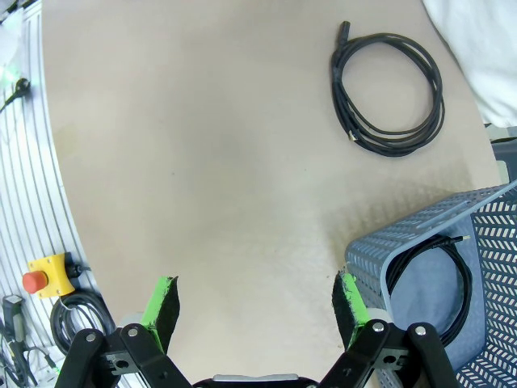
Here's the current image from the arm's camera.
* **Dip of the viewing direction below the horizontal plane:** 88°
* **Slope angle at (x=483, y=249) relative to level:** 87°
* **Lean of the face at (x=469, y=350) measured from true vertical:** 89°
